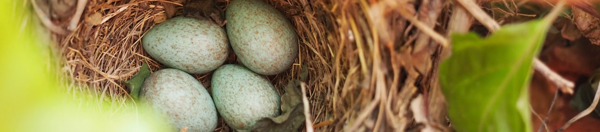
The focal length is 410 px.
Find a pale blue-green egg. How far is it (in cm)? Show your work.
Pixel: (188, 44)
Edge pixels: (142, 39), (228, 48)
Span in the image = √((228 - 142)² + (48 - 39)²) = 86 px
Real span ≈ 2.9 cm
Distance = focal length × real span / span in the image = 410 × 2.9 / 86 = 13.8 cm
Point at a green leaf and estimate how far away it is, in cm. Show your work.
Pixel: (138, 80)
Edge pixels: (131, 95), (147, 63)
Span in the image = √((147 - 131)² + (95 - 63)²) = 36 px
Real span ≈ 1.2 cm
Distance = focal length × real span / span in the image = 410 × 1.2 / 36 = 13.7 cm
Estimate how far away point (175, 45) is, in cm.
13.1
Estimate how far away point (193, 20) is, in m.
0.136
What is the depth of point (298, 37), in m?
0.141
